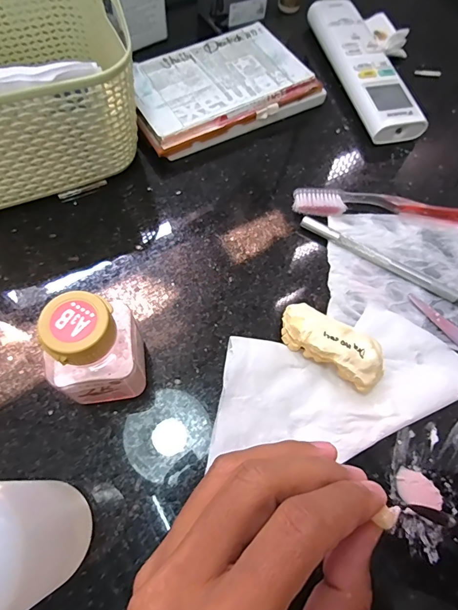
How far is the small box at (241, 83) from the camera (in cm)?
31.6
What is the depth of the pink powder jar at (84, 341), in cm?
18.8
